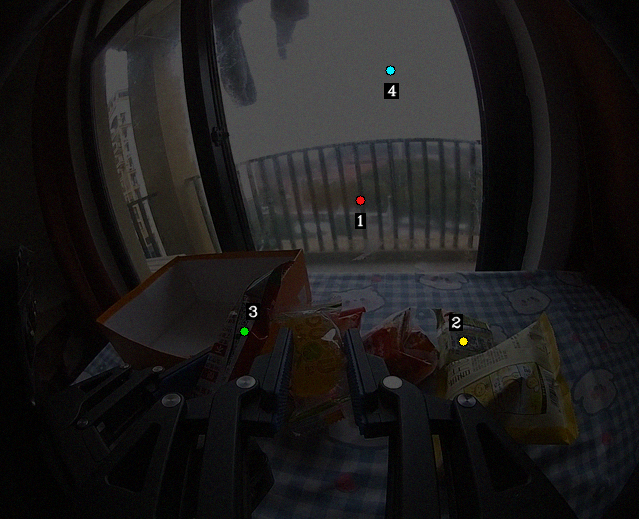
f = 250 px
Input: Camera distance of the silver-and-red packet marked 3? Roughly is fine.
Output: about 14 cm
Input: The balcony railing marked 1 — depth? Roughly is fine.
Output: about 63 cm
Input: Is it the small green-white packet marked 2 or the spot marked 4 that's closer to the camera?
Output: the small green-white packet marked 2
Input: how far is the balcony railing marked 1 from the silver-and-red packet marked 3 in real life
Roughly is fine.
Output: about 57 cm
